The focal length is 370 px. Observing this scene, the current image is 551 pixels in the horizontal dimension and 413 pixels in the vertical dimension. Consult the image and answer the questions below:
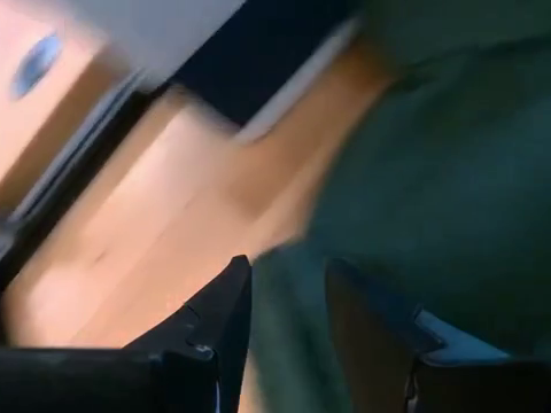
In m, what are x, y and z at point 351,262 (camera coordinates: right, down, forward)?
(0.034, 0.025, 0.170)

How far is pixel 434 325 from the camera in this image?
6.8cm

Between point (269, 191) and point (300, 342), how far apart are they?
0.08 meters

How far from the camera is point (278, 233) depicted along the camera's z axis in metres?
0.20

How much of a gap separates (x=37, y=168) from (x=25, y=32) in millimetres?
263

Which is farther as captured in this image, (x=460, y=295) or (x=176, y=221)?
(x=176, y=221)

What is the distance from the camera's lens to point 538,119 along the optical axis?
154 millimetres

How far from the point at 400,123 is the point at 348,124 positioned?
0.03 meters

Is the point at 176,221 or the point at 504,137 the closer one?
the point at 504,137

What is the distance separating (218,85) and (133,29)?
0.05 metres

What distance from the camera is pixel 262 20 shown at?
15.6 centimetres

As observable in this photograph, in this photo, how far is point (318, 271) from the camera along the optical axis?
176 millimetres

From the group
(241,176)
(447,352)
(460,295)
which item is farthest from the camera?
(241,176)

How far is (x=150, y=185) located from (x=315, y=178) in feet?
0.41

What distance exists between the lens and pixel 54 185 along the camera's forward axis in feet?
0.98

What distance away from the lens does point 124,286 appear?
0.24 m

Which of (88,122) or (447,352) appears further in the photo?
(88,122)

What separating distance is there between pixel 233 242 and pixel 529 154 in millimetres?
140

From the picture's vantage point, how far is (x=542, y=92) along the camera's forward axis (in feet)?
0.52

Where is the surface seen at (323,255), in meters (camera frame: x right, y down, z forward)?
(0.022, 0.023, 0.178)

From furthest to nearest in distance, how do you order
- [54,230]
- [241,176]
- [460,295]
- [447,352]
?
[54,230]
[241,176]
[460,295]
[447,352]

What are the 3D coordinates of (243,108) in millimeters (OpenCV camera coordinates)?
(-17, -51, 192)

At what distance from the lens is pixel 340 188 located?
0.19 meters
